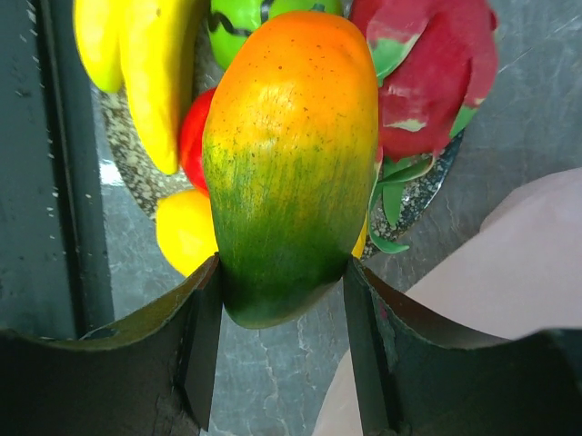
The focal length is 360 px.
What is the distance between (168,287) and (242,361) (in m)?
0.11

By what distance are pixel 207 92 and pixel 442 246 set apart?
0.784 feet

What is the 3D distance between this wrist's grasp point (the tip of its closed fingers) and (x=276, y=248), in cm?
3.1

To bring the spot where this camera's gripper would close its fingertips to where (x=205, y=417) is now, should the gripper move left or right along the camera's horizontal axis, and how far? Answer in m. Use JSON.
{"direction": "left", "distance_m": 0.025}

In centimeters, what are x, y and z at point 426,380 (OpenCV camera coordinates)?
(2.4, 2.8, 6.1)

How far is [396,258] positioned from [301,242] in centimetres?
22.6

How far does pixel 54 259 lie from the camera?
0.32m

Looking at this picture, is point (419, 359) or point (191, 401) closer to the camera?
point (419, 359)

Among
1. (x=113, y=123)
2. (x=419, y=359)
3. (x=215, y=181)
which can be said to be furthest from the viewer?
(x=113, y=123)

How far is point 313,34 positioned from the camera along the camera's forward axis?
10.5 centimetres

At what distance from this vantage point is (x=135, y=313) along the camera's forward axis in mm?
91

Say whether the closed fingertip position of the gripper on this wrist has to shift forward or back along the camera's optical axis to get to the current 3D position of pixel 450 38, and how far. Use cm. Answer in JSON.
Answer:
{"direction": "forward", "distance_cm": 3.0}

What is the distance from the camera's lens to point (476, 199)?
1.013ft

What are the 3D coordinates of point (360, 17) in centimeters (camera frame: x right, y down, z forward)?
(3.9, -11.2, 19.6)

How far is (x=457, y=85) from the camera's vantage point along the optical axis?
18.6 centimetres

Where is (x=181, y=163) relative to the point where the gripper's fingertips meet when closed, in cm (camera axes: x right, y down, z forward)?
(-6.7, -5.6, 7.8)

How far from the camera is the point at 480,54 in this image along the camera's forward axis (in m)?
0.18

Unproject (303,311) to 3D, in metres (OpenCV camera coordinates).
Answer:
(0.006, 0.038, 0.146)

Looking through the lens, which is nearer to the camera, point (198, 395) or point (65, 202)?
point (198, 395)

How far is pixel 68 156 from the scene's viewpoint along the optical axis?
30.1cm

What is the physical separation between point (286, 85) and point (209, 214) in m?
0.16

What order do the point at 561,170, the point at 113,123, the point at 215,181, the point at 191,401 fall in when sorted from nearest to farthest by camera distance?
the point at 191,401, the point at 215,181, the point at 113,123, the point at 561,170

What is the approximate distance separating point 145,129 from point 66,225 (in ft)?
0.53

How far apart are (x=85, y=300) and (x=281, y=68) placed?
1.089ft

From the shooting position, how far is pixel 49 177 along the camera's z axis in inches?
11.55

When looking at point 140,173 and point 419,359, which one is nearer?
point 419,359

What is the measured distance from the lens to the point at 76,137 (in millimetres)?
296
